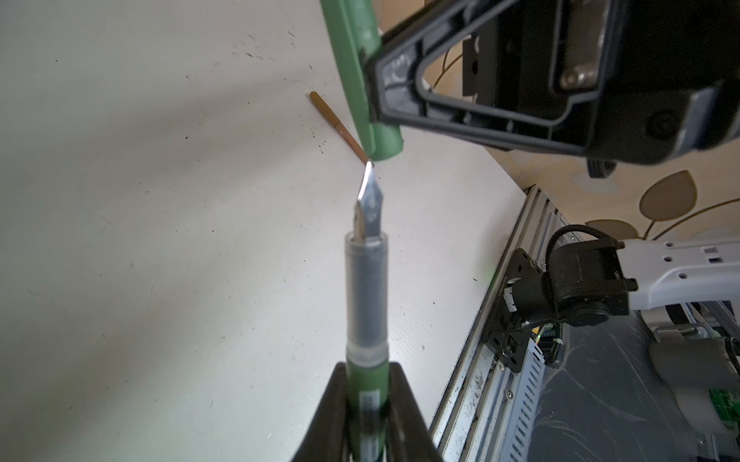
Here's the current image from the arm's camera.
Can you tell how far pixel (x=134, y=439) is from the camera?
Approximately 0.190 m.
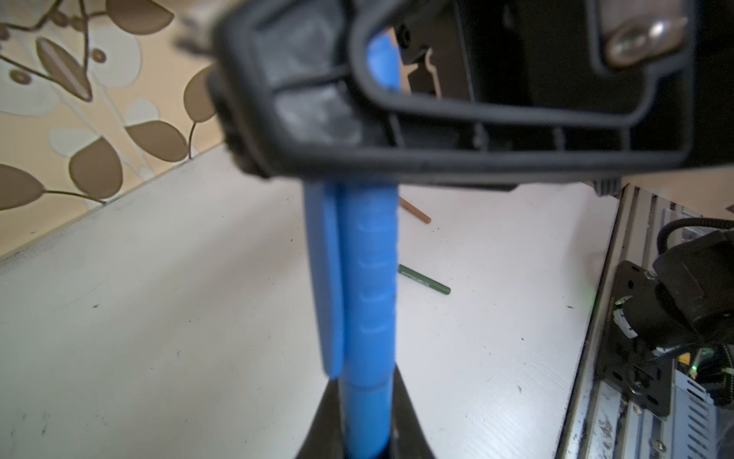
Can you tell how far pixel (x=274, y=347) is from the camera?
Approximately 0.320 m.
